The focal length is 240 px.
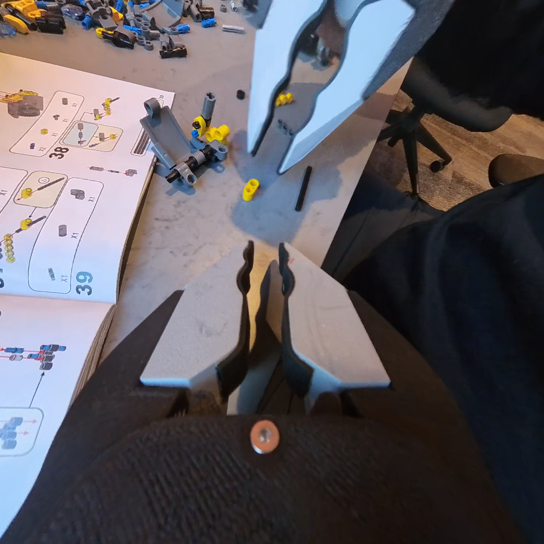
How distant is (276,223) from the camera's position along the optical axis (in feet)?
0.582

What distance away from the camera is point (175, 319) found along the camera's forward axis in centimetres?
8.1

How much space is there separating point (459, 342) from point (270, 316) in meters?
0.116

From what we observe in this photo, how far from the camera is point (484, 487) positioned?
0.158 ft

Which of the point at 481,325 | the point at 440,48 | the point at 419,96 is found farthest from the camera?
the point at 419,96

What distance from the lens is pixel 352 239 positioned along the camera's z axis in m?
0.324

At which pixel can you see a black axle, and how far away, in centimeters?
[302,188], 19.2 centimeters

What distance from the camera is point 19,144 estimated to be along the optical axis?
0.144 m

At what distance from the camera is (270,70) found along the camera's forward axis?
13.9cm

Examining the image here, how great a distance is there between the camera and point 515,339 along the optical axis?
0.439 feet

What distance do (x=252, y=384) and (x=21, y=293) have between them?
4.96 inches

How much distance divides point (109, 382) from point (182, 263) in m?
0.094

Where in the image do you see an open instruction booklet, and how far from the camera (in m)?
(56, 180), 0.137 m

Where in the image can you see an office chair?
(417,140)

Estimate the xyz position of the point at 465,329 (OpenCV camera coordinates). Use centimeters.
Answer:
(11.8, 3.5, 15.2)

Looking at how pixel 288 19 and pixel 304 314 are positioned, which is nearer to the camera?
pixel 304 314

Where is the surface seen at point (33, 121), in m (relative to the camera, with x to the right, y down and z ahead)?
(-0.160, -0.101, 0.157)

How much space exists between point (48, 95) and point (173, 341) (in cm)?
21.9

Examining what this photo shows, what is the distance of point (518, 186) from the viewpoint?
19.8 cm

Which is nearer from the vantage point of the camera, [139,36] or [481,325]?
[481,325]
